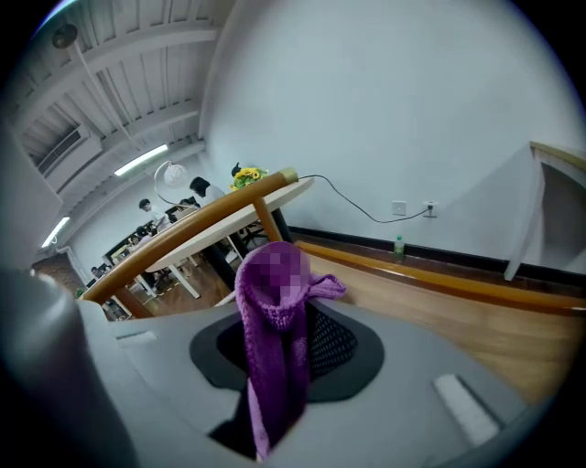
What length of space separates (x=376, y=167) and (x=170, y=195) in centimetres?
447.8

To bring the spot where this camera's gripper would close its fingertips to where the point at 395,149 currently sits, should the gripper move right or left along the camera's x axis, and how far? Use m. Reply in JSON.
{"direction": "right", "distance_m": 0.563}

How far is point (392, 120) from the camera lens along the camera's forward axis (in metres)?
0.498

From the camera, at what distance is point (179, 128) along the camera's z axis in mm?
2238

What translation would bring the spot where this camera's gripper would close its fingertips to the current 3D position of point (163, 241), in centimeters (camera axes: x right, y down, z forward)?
(-14.4, -4.0, 2.1)

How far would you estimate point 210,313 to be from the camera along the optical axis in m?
0.067

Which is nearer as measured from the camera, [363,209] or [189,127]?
[363,209]

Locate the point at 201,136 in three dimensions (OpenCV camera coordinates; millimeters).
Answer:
(-2213, -2321, 2636)

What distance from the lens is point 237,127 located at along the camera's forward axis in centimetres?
147.5

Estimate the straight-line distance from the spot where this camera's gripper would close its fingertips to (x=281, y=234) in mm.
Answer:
708

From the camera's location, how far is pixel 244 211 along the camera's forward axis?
1.122 feet

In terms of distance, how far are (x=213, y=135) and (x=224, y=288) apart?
267.9 cm

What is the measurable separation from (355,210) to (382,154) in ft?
1.483

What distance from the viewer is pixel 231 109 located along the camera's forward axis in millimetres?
1340

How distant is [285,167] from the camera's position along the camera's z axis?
4.283ft

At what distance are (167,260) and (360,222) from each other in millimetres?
1146

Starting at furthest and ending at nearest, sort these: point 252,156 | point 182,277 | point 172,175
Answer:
point 252,156 → point 182,277 → point 172,175

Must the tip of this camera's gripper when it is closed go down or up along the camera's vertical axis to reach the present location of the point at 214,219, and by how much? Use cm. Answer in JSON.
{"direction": "up", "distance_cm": 6.7}

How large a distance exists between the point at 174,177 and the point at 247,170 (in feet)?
1.249

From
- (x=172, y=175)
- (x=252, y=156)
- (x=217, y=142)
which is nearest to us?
(x=172, y=175)

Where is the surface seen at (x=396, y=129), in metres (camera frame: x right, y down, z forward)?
(0.535, -0.525, 0.513)

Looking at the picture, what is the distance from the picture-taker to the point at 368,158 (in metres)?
0.721

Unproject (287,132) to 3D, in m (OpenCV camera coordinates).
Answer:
(-0.035, -0.848, 1.033)

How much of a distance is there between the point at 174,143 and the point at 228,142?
2448 mm

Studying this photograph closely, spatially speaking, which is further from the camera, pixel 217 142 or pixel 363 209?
pixel 217 142

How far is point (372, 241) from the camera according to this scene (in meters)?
1.008

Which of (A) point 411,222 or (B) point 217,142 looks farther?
(B) point 217,142
